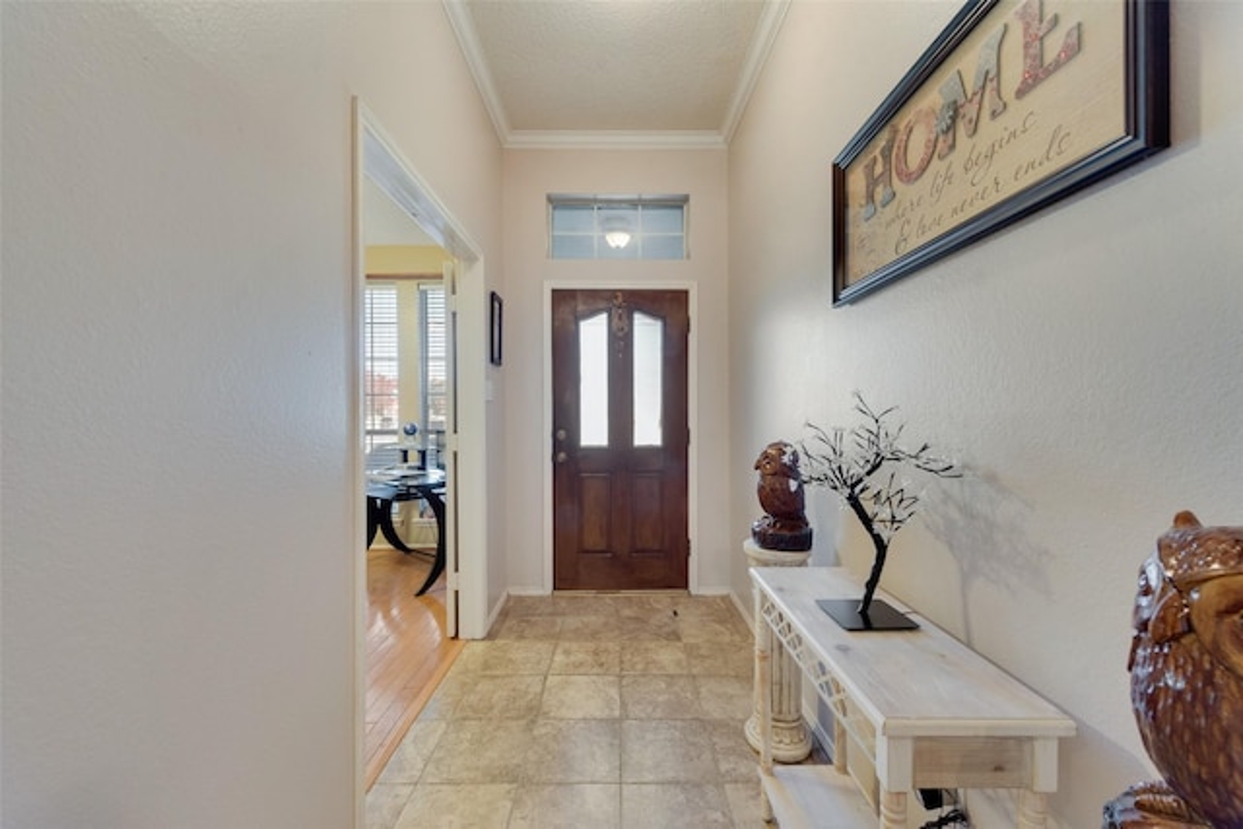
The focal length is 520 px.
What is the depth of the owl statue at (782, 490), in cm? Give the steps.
Edges: (782, 441), (781, 552)
Actual size: about 39.9 cm
Apparent size = sqrt((782 - 781)^2 + (552 - 441)^2) = 111 px
Depth = focal length * actual size / apparent size = 520 * 39.9 / 111 = 186.9 cm
